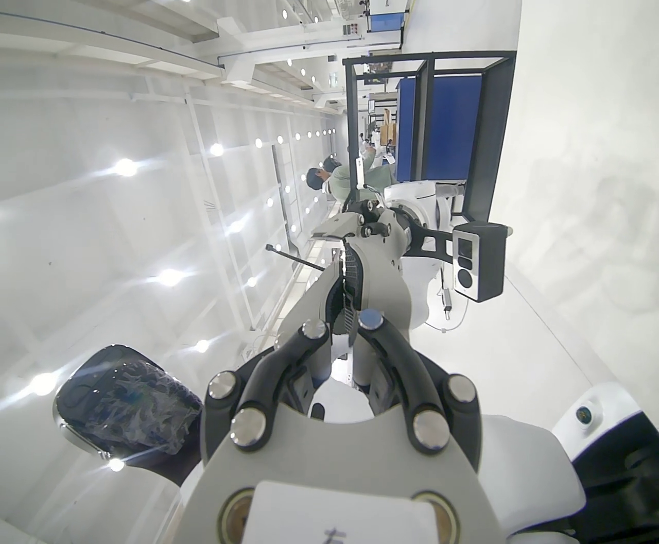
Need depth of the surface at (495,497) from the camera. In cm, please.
35 cm
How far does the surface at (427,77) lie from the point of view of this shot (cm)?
100 cm
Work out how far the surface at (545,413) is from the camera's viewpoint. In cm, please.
123 cm
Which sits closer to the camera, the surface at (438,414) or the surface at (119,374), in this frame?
the surface at (438,414)
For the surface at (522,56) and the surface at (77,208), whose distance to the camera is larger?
the surface at (77,208)
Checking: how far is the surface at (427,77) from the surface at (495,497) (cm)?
131 cm
